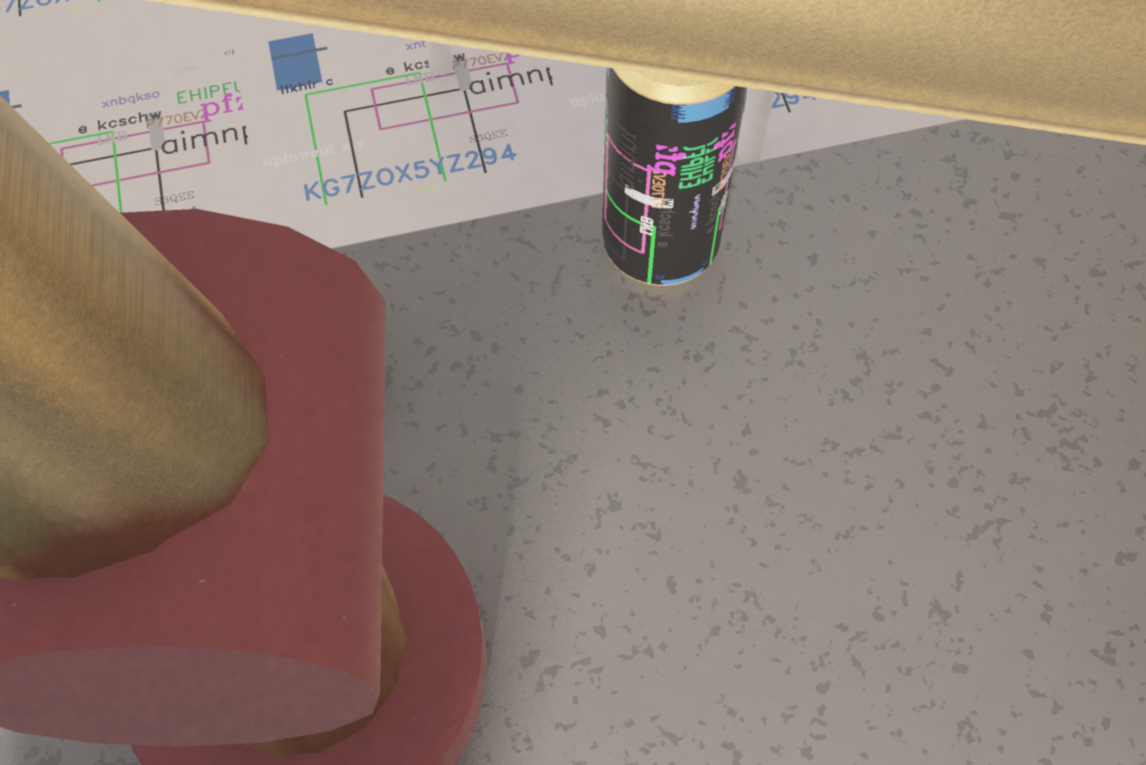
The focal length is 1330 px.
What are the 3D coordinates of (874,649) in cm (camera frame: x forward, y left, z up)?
(51.2, -11.6, -10.3)

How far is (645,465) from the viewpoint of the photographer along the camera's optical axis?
0.55m

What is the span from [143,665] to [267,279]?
0.314ft

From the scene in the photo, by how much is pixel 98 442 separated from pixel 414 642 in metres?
0.24

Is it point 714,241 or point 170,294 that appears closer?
point 170,294

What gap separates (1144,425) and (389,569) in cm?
31.7

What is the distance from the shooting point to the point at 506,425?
0.56 meters

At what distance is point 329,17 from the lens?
143 millimetres

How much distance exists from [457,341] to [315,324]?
244 millimetres

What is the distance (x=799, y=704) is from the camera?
0.50 meters

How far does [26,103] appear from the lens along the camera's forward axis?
5.088 ft

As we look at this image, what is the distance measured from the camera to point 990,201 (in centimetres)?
60.4

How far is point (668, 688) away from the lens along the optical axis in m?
0.51

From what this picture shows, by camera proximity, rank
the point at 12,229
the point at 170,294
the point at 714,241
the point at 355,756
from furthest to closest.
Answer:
the point at 714,241 → the point at 355,756 → the point at 170,294 → the point at 12,229

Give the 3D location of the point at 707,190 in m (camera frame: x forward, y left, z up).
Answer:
(0.522, -0.053, 0.076)

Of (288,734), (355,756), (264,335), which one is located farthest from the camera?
(355,756)

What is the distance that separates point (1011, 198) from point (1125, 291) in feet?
0.21

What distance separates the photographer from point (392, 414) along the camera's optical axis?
55.8 centimetres

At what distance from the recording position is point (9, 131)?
0.23m

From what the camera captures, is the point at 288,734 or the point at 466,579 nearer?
the point at 288,734

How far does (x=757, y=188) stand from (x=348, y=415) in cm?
32.7

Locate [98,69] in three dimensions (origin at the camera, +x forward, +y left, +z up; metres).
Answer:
(1.573, 0.564, 0.371)

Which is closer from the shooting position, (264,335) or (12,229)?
(12,229)
